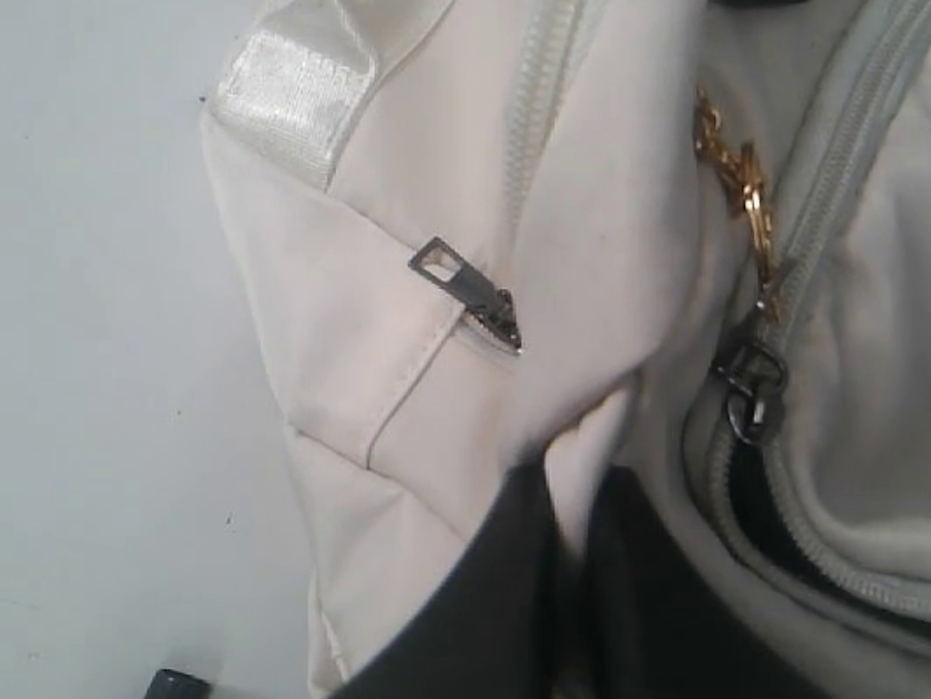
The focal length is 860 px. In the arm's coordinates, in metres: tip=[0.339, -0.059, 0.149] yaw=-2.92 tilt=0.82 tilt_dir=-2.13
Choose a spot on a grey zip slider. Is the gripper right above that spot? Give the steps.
Grey zip slider: at (753, 382)
Going straight down, the gripper lands at: (254, 501)
Gap right in the picture ≈ 0.038 m
Gap up in the picture ≈ 0.022 m
Picture right, in the arm's axes = (cos(yaw), sin(yaw)) = (cos(-2.92), sin(-2.92)) = (-0.976, -0.220)
Picture up, in the arm's axes = (-sin(yaw), cos(yaw)) = (0.220, -0.976)
Move = gap right * picture right + gap up * picture up = 0.038 * (-0.976, -0.220) + 0.022 * (0.220, -0.976) = (-0.032, -0.030) m
Goal = tip + move = (0.339, -0.059) + (-0.032, -0.030) = (0.307, -0.089) m
Distance to move = sqrt((-0.032)^2 + (-0.030)^2) = 0.044 m
Lined up (within 0.02 m)? 0.044 >= 0.02, so no
